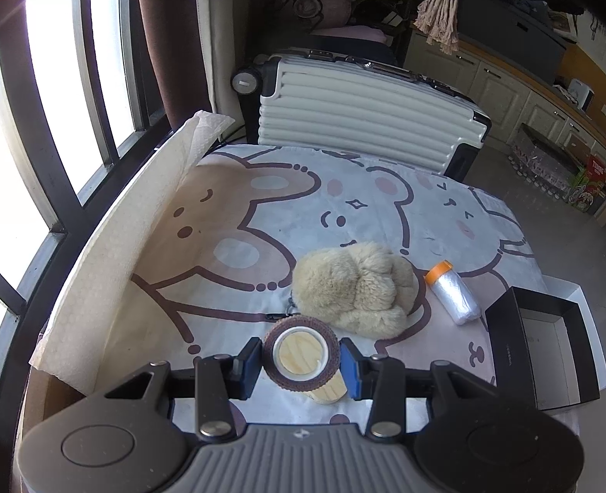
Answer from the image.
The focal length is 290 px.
What distance separates the point at [495, 163] from the camera, in centimetres? Answer in a sentence.
It's 119.0 cm away.
What depth would a depth sensor at the camera report for the point at [513, 241], in centimetres? Answer in a sentence.
I'd estimate 49.9 cm.
Does the point at [93, 201] appear deeper in the image than the point at [261, 173]?
No.
